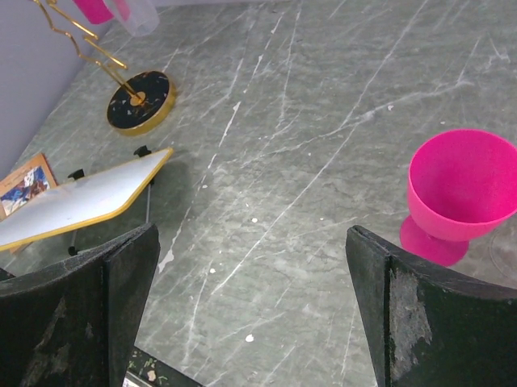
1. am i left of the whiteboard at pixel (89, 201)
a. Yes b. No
b.
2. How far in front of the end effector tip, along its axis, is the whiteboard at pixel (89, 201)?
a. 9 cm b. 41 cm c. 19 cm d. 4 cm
c.
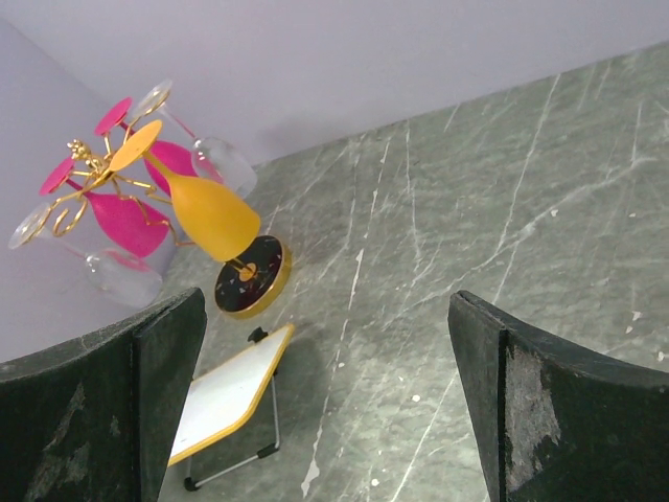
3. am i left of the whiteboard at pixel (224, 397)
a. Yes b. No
b.
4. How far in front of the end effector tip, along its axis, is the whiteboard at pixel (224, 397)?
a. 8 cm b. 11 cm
a.
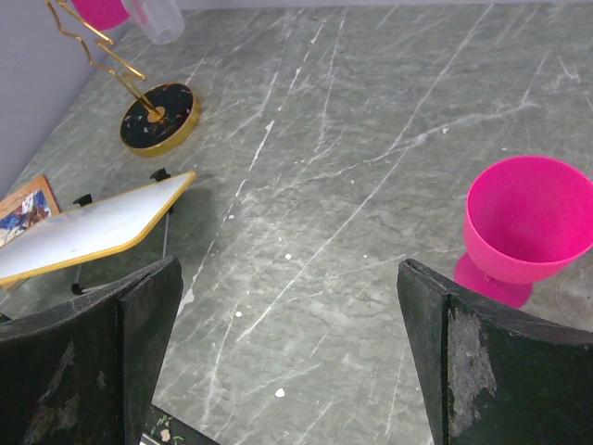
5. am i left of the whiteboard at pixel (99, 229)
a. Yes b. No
b.
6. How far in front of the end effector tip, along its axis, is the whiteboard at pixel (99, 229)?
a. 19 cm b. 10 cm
a.
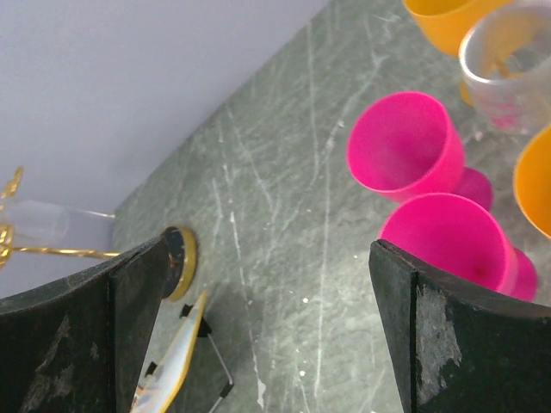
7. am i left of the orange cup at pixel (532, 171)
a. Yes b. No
a.
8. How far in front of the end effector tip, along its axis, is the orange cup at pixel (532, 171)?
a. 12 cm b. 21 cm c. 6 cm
c.
